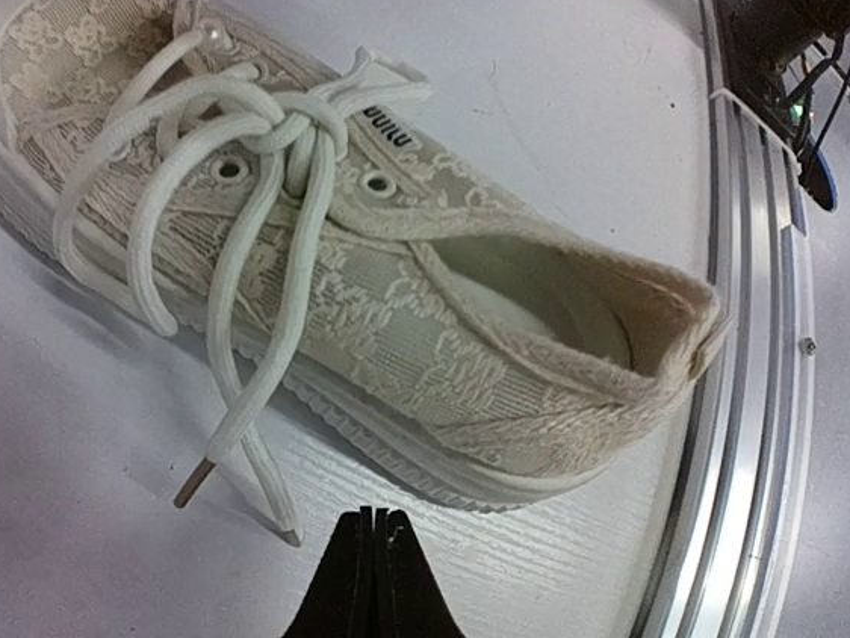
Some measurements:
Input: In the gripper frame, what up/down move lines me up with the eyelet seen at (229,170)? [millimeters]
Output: up 58
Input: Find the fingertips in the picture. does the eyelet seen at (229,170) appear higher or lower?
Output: higher
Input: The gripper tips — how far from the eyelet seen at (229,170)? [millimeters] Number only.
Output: 84
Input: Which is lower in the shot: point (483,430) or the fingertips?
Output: the fingertips
